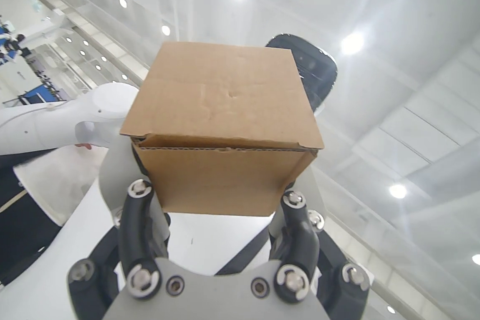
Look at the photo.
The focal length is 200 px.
(1) Tell me if the carton would slide into a 3 centimeters opening without touching the sides.
Solution: no
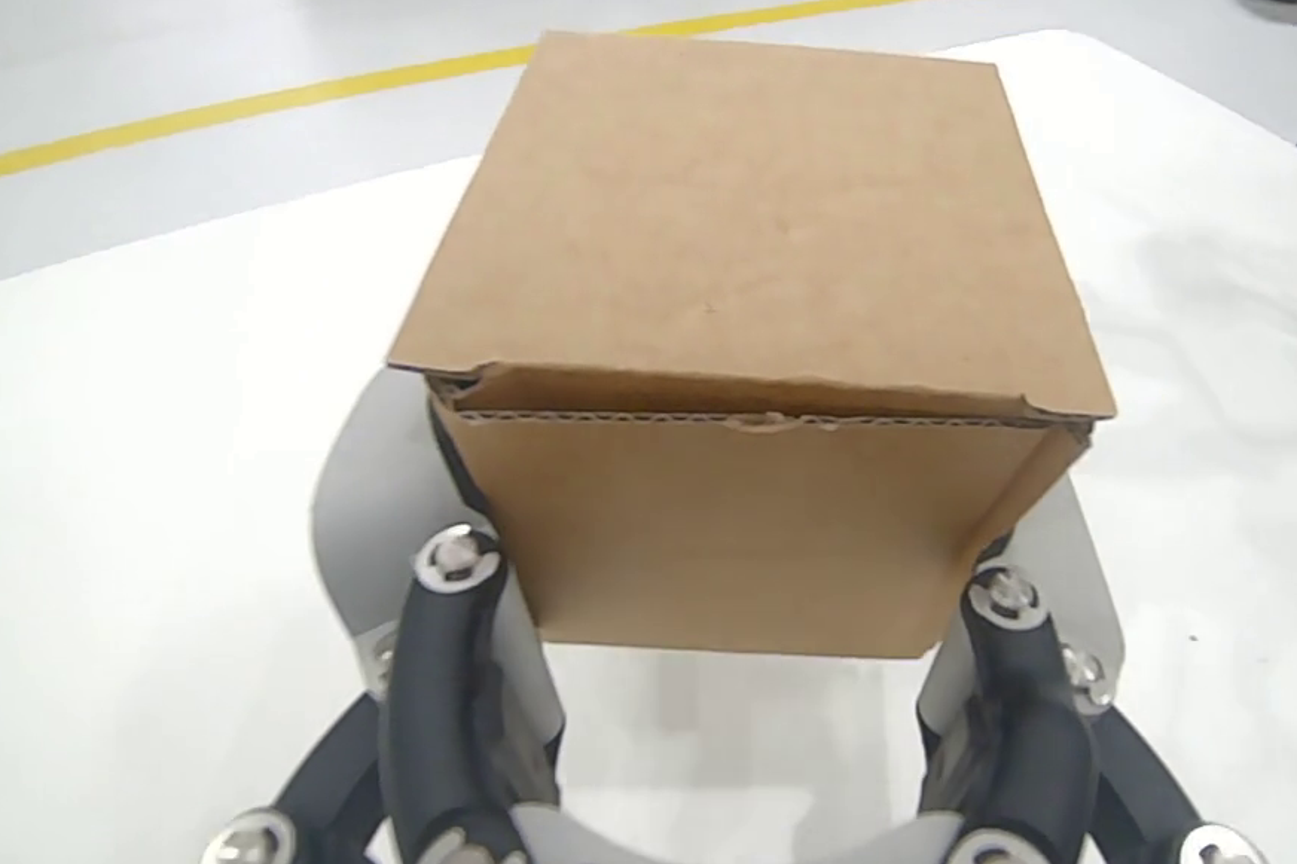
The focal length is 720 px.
(2) Tell me if the closed carton would slide into a 15 centimeters opening without touching the sides.
Solution: yes
